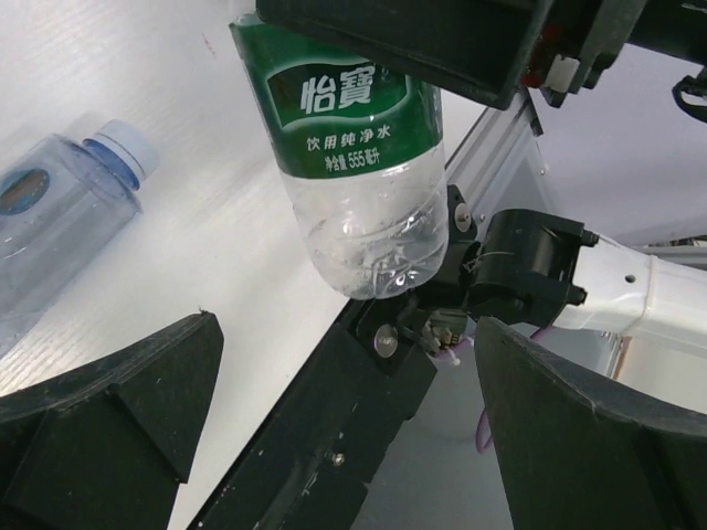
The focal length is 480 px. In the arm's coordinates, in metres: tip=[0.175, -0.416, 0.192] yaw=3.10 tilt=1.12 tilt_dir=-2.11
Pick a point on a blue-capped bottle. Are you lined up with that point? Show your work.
Blue-capped bottle: at (8, 232)
Where the gripper would land if lowered straight down: (135, 302)
Offset right in the picture ≈ -0.063 m
Offset up in the picture ≈ 0.036 m
Picture right, in the arm's axes = (cos(yaw), sin(yaw)) = (cos(3.10), sin(3.10)) = (-0.999, 0.042)
Picture up, in the arm's axes = (-sin(yaw), cos(yaw)) = (-0.042, -0.999)
Move = offset right * picture right + offset up * picture up = -0.063 * (-0.999, 0.042) + 0.036 * (-0.042, -0.999) = (0.061, -0.039) m
Goal = tip + move = (0.175, -0.416) + (0.061, -0.039) = (0.236, -0.455) m
Distance to move = sqrt(0.061^2 + (-0.039)^2) = 0.072 m
Lined up (within 0.02 m)? 0.072 >= 0.02, so no
